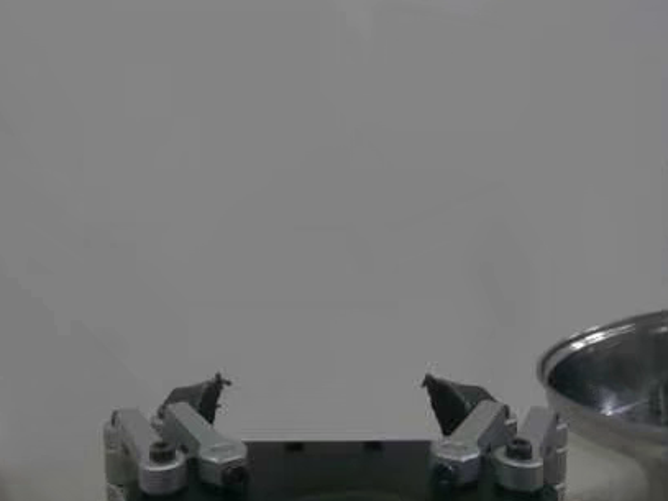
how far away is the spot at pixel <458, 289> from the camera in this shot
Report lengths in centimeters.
65.5 cm
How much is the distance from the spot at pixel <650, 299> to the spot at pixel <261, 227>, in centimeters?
47.2 cm
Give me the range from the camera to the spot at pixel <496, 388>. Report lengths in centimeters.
67.4 cm
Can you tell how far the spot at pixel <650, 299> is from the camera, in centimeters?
66.7 cm
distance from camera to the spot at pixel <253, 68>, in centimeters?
61.4 cm
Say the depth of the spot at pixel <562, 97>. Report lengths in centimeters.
63.8 cm
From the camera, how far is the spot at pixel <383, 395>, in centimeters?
66.4 cm
